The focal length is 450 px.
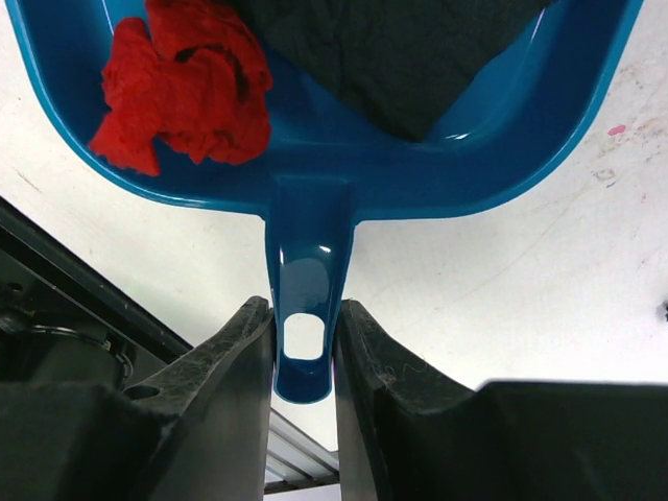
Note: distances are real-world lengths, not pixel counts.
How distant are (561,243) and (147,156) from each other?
0.182 meters

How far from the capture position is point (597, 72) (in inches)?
3.56

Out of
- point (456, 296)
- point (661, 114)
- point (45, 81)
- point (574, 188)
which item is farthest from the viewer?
point (456, 296)

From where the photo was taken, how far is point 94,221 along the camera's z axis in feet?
0.586

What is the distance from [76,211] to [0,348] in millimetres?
88

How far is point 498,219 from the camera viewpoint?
19.1 centimetres

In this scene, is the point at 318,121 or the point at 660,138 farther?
the point at 660,138

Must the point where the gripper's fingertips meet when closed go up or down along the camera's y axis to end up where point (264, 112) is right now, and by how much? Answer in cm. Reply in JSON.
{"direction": "up", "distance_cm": 4.7}

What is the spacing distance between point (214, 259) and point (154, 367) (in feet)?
0.304

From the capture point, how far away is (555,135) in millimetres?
99

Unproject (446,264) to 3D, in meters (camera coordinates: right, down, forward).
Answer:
(0.051, 0.006, 0.211)

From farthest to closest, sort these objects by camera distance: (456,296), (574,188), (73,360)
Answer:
(456,296) > (73,360) > (574,188)

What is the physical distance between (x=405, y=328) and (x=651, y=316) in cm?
13.5

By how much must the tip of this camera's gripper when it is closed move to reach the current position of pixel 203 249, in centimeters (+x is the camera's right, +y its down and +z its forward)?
(-4.7, -1.8, 4.6)

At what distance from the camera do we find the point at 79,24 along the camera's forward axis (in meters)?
0.094

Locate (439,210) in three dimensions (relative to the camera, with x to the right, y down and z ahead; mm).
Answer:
(25, -9, 107)

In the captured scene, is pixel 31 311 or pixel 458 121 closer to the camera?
pixel 458 121

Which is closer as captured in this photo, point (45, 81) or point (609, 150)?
point (45, 81)

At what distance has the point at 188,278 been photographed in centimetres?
20.9

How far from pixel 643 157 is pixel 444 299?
0.103 meters

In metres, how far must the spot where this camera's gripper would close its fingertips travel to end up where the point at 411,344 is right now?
0.132

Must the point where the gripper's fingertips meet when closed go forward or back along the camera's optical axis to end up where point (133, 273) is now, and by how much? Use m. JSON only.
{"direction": "forward", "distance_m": 0.055}

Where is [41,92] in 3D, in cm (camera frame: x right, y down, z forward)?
(-5.8, -3.1, 8.6)

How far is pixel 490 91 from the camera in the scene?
0.113 metres

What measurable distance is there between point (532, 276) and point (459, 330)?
53 millimetres

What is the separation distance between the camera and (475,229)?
19.4cm

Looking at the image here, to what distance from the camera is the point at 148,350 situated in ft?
0.789
